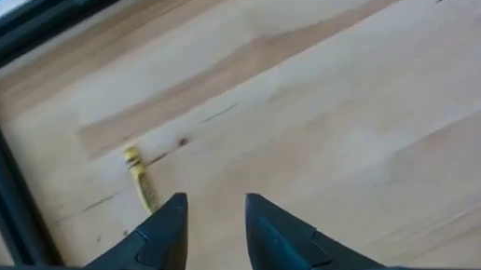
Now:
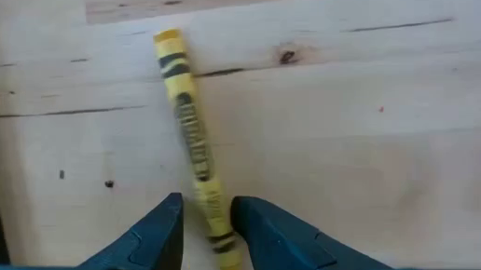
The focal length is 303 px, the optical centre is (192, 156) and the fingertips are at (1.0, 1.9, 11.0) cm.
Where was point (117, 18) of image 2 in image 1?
[102, 154]
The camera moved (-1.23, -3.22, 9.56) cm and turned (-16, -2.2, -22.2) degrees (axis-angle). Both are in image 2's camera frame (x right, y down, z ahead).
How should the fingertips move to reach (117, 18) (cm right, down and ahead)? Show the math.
Match in image 1: (102, 154)
Lens distortion: small
Without the rotation = (102, 154) rotated by (16, 2.2, 22.2) degrees = (134, 36)
Shift in y = 36 - 18 = 18 px
Pixels from centre = 36 - 156 = -120 px
Depth = (focal length * move down - pixels from centre * move ahead) / shift = (303 * (-3.22) - (-120) * 9.56) / 18 = (-975.66 - (-1147.2)) / 18 = 171.54 / 18 = 9.5 cm
Right of the camera = (x - centre x) * depth / focal length = (117 - 192) * 9.5 / 303 = -2.4 cm
Down from the camera = (y - centre y) * depth / focal length = (18 - 156) * 9.5 / 303 = -4.3 cm
From the fingertips = (right, down, depth) - fingertips = (-2.4, -4.3, 9.5) - (1.0, 1.9, 11.0) = (-3.4, -6.2, -1.5) cm
If I closed now, would that point be between the fingertips? no
